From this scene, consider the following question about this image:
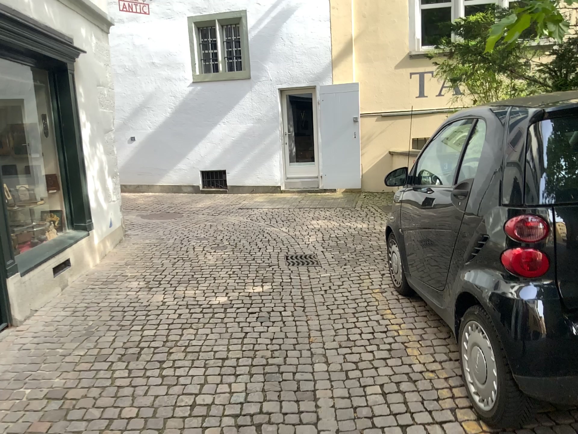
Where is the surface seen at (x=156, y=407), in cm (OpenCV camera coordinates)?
(-69, 102, 259)

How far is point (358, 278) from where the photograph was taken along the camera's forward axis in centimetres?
485

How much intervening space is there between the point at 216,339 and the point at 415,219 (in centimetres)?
164

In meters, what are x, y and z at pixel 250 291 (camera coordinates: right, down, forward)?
(-0.32, 0.70, 4.54)

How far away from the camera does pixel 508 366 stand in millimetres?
2002

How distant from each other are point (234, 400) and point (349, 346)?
966 millimetres

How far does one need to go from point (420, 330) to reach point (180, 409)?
1.79 m

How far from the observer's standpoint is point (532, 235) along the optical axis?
199cm

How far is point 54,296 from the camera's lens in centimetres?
429

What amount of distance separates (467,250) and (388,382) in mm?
879

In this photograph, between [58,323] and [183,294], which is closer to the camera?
[58,323]

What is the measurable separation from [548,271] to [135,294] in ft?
11.7

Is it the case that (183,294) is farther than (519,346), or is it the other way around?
(183,294)

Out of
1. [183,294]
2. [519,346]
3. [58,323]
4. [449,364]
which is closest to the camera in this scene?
[519,346]

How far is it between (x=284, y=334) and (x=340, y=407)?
39.8 inches

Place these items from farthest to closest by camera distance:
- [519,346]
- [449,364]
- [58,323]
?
[58,323] > [449,364] > [519,346]

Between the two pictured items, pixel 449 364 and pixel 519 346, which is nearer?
pixel 519 346

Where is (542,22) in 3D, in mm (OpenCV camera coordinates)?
(1663, -1254, 3092)

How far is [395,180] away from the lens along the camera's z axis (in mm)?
3568

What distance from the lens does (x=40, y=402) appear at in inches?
104

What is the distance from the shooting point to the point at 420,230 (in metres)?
3.25

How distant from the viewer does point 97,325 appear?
12.1 ft

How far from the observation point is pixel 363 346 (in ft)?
10.7
